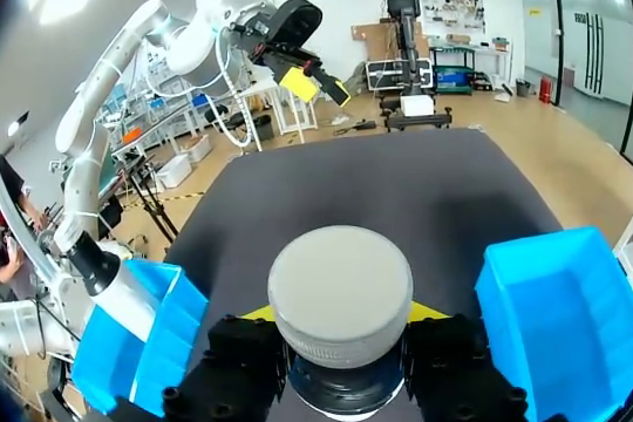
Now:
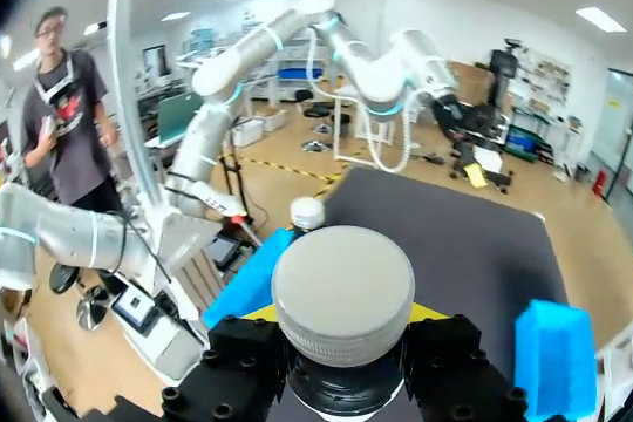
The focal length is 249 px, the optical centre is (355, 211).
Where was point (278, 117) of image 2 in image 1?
[202, 144]
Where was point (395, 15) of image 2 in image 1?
hidden
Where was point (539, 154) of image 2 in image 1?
[474, 84]
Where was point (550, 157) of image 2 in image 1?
[486, 84]
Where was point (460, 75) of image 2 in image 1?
[368, 37]
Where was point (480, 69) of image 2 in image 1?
[385, 24]
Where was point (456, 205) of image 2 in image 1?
[352, 151]
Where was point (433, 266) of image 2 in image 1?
hidden
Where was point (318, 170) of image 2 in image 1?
hidden
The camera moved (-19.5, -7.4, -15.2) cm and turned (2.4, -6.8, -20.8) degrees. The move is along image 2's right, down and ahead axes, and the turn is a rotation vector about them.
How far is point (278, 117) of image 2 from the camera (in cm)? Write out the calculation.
Match in image 1: (202, 144)
Lens distortion: too large to triangulate
Estimated depth ≈ 304.4 cm
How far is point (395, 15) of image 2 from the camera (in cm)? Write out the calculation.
Match in image 1: hidden, so can't triangulate
Estimated depth ≈ 304.5 cm
